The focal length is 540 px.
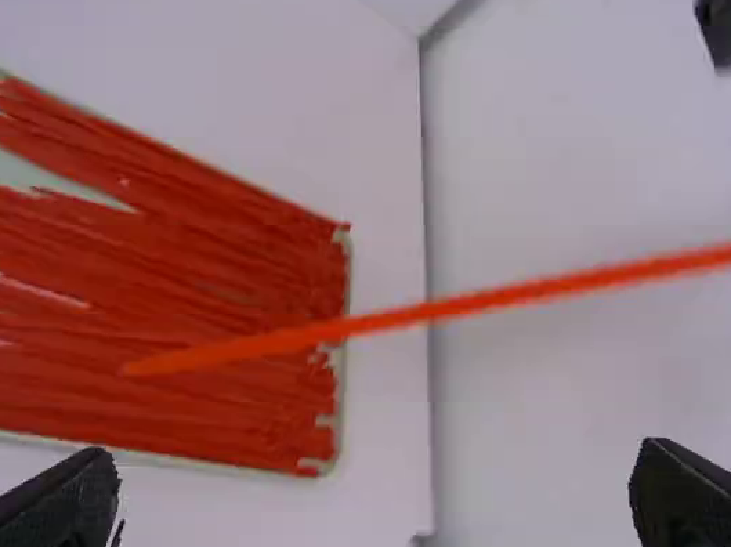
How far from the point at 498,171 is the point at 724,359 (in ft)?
1.096

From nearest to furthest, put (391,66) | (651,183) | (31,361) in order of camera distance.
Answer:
1. (31,361)
2. (651,183)
3. (391,66)

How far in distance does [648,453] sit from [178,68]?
0.552 meters

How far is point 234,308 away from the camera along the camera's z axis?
1.533 feet

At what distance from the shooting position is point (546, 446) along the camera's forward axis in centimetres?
48.6

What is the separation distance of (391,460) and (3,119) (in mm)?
437

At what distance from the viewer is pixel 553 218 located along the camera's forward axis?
564 millimetres

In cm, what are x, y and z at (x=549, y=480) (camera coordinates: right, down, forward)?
(16.3, 18.3, 47.4)

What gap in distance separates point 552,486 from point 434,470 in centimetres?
13.7

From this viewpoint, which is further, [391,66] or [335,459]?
[391,66]

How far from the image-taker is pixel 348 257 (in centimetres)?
57.5

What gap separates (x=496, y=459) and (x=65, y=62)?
527mm

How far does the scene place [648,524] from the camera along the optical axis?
0.294 ft

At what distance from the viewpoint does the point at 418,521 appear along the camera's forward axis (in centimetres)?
51.7

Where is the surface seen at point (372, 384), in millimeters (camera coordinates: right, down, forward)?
(7, 112, 545)

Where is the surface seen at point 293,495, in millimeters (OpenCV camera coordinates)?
(-59, 183, 446)

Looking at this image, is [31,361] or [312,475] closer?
[31,361]

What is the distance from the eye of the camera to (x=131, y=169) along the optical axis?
1.499 feet

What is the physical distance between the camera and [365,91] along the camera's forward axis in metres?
0.716

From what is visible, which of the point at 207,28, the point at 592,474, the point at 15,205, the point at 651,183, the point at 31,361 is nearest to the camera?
the point at 31,361

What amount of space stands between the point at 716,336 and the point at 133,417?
0.436 metres

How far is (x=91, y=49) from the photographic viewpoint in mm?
481

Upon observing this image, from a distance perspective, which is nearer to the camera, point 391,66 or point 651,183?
point 651,183
